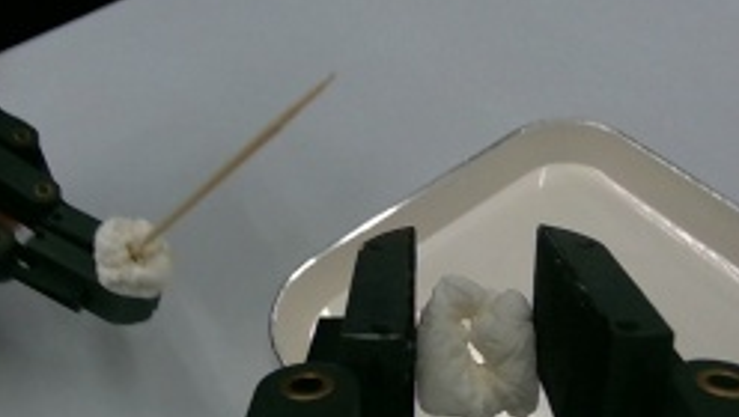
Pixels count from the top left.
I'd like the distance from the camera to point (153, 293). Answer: Looks like 0.199 m.
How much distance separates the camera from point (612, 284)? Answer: It's 0.080 m away.
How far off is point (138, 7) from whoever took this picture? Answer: 0.476 m or so.
